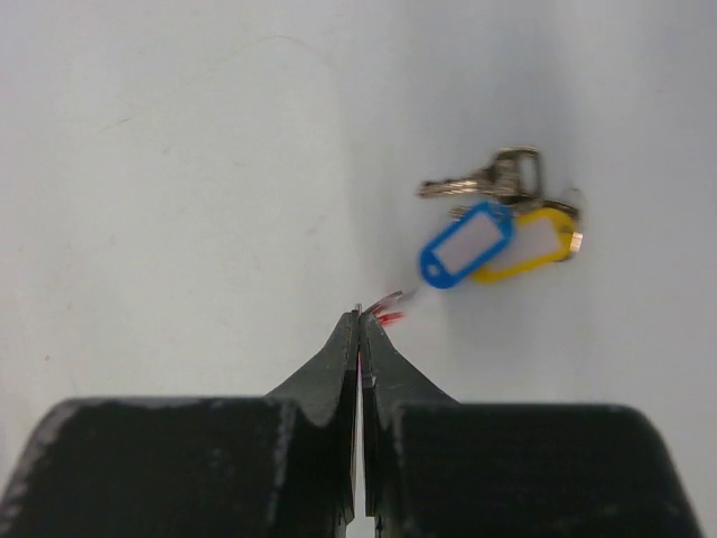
Check whether the surface at x=632, y=197 lies at a greater depth than the surface at x=406, y=91. Answer: no
State how much farther from the camera the surface at x=332, y=307 is than the surface at x=688, y=399. A rough figure will do. Answer: Relative to the camera, the surface at x=332, y=307 is deeper than the surface at x=688, y=399 by 62 millimeters.
What's the camera depth reading for the surface at x=477, y=312? A rough figure will do. Answer: The estimated depth of the surface at x=477, y=312 from the camera is 203 millimeters.
What distance separates the surface at x=672, y=237 from the camera? A rough figure will do. Answer: Measured from the camera, the surface at x=672, y=237 is 168 millimeters away.
